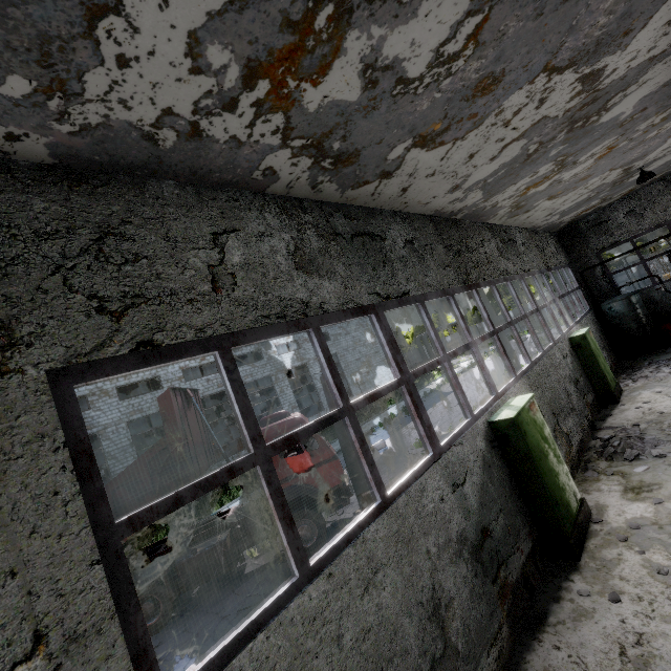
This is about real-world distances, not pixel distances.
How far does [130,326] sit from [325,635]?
3.24m

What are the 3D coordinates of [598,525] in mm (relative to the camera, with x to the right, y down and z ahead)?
(4767, 3454, 6090)

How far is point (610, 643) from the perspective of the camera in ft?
13.5

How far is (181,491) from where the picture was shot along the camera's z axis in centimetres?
273

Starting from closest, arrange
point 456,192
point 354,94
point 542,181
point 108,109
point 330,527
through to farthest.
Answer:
point 108,109 < point 354,94 < point 456,192 < point 542,181 < point 330,527

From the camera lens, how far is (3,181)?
2.65 metres

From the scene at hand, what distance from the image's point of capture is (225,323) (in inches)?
136

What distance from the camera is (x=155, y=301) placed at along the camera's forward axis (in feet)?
10.1

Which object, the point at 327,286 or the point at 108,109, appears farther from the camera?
the point at 327,286

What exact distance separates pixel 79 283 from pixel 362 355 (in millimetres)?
37708

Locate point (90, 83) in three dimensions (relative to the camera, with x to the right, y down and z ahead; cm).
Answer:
(-178, -184, 244)

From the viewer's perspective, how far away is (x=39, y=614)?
2.00 metres

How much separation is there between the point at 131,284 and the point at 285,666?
3460 mm

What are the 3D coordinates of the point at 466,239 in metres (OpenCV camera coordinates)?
(3.39, -2.49, 8.71)

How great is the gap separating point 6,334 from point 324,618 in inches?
136

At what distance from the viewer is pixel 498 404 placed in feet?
21.9

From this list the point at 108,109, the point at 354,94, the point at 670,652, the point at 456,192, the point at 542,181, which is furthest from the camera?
the point at 542,181

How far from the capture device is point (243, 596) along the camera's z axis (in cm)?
880

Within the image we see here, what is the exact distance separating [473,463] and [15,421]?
5.58m

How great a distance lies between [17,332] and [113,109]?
188 cm

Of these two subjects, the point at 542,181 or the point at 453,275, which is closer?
the point at 453,275

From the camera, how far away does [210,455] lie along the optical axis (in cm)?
1166

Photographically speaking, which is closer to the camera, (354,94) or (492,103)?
(354,94)
